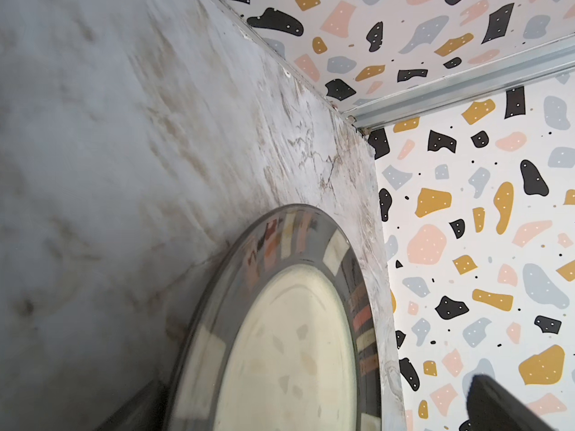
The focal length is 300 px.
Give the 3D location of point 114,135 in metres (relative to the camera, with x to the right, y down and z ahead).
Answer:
(-0.063, -0.027, 0.120)

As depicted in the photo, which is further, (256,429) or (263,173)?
(263,173)

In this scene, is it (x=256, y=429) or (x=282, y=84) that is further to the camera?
(x=282, y=84)

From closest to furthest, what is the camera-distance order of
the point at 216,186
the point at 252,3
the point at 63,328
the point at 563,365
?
1. the point at 63,328
2. the point at 216,186
3. the point at 252,3
4. the point at 563,365

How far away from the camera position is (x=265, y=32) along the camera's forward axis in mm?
314

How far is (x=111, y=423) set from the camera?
0.257 feet

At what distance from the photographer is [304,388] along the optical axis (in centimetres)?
17.8

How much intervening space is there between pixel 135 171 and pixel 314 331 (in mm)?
133

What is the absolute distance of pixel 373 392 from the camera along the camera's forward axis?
246 millimetres

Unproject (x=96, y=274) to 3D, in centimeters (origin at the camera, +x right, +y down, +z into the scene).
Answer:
(-6.2, 1.8, 10.7)

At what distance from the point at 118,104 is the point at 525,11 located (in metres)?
0.404

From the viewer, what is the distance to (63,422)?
0.093 metres

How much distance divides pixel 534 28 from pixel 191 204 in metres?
0.429

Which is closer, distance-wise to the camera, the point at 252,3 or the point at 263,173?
the point at 263,173

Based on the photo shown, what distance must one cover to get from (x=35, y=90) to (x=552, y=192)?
0.504 metres

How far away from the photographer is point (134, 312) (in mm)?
115

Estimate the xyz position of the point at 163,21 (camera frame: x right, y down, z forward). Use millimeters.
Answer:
(-56, -83, 149)

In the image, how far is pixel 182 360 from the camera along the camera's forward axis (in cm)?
9.6

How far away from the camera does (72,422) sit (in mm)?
95

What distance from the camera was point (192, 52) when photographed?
6.36 inches

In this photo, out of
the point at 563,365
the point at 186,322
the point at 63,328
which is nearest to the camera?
the point at 63,328

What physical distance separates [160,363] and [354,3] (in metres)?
0.312

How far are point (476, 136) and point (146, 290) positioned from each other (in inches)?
18.21
